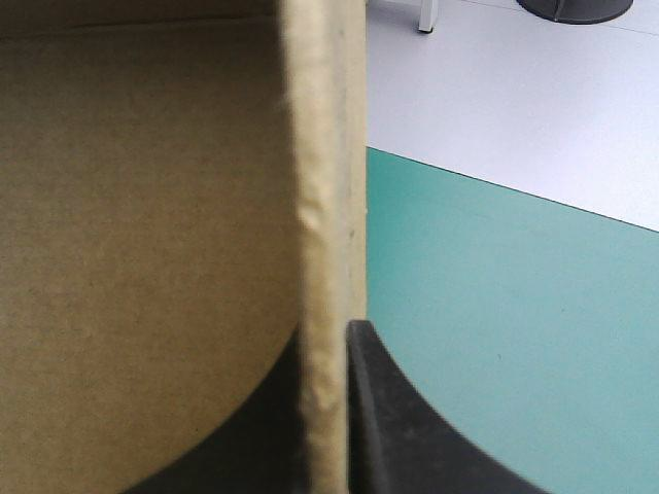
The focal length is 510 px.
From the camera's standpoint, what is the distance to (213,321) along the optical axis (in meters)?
0.198

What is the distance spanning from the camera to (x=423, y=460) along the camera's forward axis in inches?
2.62

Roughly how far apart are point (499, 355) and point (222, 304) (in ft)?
1.290

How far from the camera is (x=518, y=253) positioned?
1.890 feet

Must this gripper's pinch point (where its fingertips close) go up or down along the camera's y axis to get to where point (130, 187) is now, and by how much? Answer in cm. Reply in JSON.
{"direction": "up", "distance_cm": 4.6}

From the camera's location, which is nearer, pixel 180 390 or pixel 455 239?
pixel 180 390

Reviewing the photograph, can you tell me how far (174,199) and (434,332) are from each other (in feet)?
1.299

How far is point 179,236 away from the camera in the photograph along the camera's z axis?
19.9 cm

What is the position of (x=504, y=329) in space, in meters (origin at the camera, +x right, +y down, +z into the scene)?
(0.181, 0.110, 0.526)

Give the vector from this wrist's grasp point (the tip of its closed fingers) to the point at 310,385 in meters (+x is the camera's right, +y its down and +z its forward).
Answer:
(-0.005, -0.003, -0.032)

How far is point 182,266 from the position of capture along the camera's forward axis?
199 mm

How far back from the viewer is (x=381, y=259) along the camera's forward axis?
59.3cm

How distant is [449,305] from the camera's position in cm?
55.1

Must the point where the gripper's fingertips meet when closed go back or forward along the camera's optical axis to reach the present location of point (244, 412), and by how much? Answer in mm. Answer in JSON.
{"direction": "back", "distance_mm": 42}

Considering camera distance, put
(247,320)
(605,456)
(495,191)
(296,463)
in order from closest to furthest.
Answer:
(296,463) < (247,320) < (605,456) < (495,191)

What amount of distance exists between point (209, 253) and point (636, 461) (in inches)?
17.51

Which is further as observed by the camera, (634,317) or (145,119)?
(634,317)

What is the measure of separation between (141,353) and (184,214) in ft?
0.191

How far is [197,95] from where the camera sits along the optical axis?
0.197m

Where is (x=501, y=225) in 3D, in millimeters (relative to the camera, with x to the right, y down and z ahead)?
(204, 3, 601)

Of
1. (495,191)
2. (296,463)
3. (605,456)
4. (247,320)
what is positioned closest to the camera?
(296,463)

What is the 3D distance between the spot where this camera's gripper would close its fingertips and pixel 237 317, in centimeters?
8.2

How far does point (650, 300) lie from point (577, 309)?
0.075 m

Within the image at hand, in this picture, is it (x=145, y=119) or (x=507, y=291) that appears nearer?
(x=145, y=119)

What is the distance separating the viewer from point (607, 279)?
0.547 m

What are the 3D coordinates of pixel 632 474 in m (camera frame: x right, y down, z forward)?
(0.261, 0.216, 0.439)
